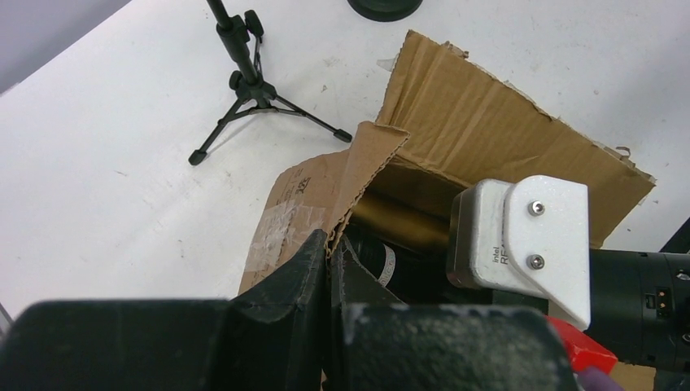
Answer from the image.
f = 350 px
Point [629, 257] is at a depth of 176 mm.
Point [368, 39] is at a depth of 463 mm.
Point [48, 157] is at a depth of 434 mm.
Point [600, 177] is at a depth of 240 mm.
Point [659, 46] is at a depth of 456 mm.
